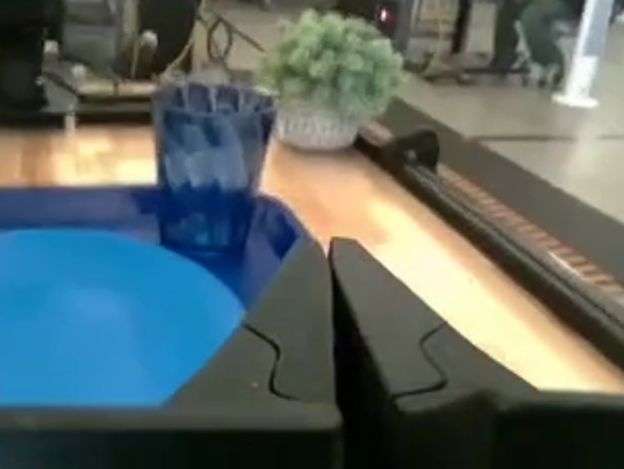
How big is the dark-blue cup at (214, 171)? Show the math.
Actual size ≈ 11.8 cm
Endpoints: (214, 86), (214, 252)
Size in the image = 252 - 86 = 166 px
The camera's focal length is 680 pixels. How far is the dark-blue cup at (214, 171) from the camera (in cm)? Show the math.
Distance = focal length × actual size / size in the image = 680 × 11.8 / 166 = 48.3 cm
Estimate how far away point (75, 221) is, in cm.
50.8
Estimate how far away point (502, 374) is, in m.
0.065
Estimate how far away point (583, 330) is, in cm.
43.1
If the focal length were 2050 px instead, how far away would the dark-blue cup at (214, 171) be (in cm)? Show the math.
Distance = focal length × actual size / size in the image = 2050 × 11.8 / 166 = 145.7 cm
